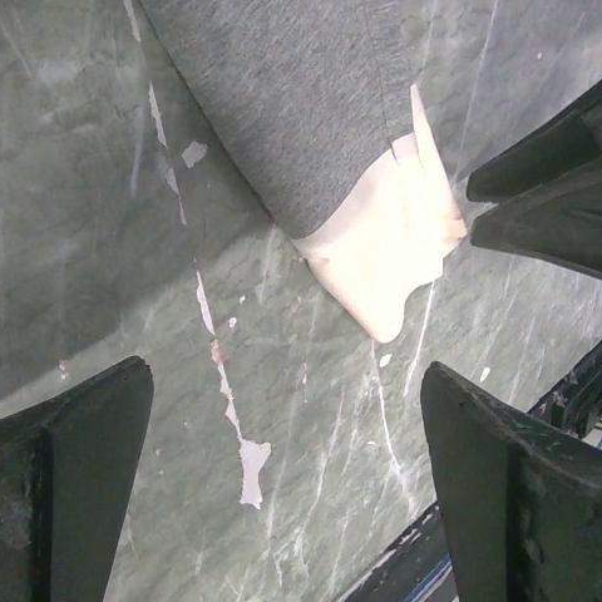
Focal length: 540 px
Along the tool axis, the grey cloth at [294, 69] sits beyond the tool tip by 7.7 centimetres.
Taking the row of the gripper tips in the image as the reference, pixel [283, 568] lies below it.
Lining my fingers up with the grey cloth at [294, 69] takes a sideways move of 0.2 centimetres to the right.
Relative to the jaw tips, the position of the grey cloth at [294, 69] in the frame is higher.
